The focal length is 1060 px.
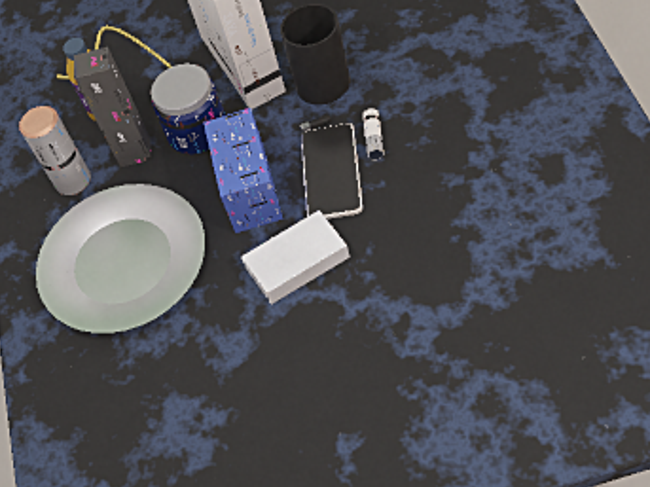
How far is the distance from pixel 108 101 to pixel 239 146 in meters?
0.18

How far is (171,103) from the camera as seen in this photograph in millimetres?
1390

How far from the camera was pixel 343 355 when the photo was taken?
1.25 m

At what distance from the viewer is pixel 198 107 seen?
1393 millimetres

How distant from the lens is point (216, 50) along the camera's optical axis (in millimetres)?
1503

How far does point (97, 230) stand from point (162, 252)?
106mm

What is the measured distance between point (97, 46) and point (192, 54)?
15.7cm

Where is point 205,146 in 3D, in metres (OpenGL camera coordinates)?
(-0.163, 0.132, -1.446)

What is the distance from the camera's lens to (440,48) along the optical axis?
4.896ft

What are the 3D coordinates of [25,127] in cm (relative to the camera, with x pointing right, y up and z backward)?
(-38.9, 15.1, -135.7)

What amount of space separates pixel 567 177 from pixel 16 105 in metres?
0.81

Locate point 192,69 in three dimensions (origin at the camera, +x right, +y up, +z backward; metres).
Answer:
(-0.178, 0.233, -1.418)

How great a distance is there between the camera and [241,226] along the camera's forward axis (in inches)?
53.71

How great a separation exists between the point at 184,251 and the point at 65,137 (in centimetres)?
22.3

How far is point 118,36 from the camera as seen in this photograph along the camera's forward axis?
1620mm

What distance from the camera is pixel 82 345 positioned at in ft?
4.31

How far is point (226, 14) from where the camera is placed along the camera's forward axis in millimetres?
1346
